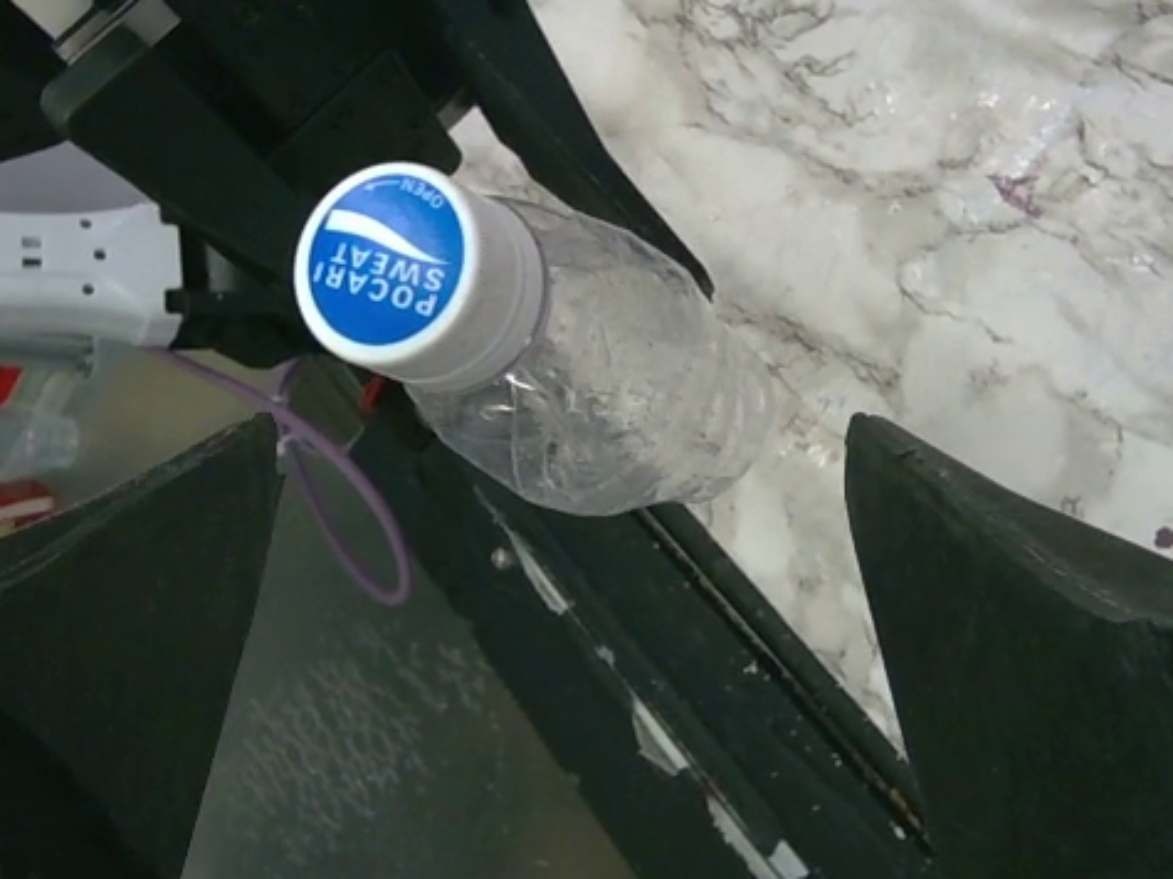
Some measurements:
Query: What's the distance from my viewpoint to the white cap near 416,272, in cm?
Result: 12.9 cm
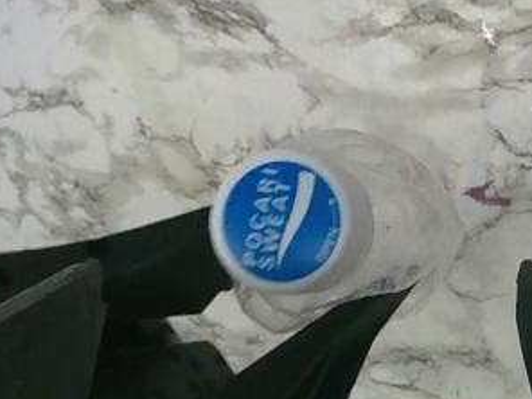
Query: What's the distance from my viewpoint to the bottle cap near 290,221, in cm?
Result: 13.8 cm
